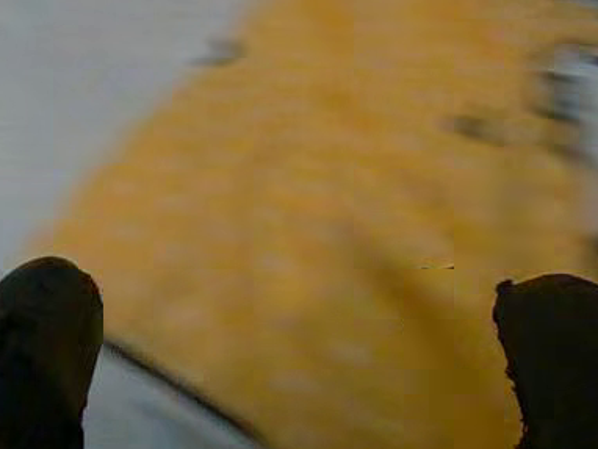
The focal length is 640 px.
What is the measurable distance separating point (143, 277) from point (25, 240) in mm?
75

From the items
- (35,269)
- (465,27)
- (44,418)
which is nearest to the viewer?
(44,418)

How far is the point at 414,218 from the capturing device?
29.3cm

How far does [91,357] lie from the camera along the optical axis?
0.094 m

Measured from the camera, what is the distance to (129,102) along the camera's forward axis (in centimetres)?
40.0

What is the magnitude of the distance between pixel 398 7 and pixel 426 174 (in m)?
0.146

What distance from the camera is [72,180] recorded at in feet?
1.131

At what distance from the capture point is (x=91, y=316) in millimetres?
97

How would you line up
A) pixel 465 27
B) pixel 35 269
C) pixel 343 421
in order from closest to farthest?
1. pixel 35 269
2. pixel 343 421
3. pixel 465 27

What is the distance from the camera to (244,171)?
1.061 feet

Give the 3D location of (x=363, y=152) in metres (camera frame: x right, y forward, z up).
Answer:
(0.032, 0.323, 0.036)

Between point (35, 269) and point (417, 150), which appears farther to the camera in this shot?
point (417, 150)

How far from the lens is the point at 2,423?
0.211ft

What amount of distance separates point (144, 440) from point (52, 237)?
10.8cm

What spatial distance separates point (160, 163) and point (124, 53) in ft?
0.507

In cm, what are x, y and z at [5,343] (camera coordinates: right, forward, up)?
(-3.4, 7.2, -1.4)

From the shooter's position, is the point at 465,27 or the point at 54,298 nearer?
the point at 54,298

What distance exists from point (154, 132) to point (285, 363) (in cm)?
15.3

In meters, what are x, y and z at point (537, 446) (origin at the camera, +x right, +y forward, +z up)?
(0.034, 0.093, -0.032)

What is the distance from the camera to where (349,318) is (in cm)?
27.7

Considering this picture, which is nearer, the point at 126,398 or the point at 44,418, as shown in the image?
the point at 44,418

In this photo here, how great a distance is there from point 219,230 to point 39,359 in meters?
0.225

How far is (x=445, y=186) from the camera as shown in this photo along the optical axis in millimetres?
300
